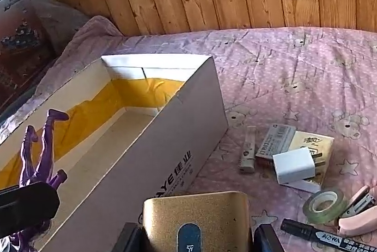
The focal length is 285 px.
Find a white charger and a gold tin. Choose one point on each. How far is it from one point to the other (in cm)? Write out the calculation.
White charger: at (292, 168), depth ≈ 29.0 cm
Gold tin: at (195, 242), depth ≈ 10.8 cm
Difference in the image plane ≈ 10.4 cm
Depth difference = 29.0 - 10.8 = 18.2 cm
Total distance = √(difference in the image plane² + depth difference²) = √(10.4² + 18.2²) = 21.0 cm
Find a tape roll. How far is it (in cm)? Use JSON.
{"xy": [325, 207], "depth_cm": 28.0}
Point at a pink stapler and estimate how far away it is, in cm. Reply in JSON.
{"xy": [364, 214], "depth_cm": 24.8}
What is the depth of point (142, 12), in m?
0.78
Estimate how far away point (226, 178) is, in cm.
35.8
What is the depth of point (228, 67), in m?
0.56
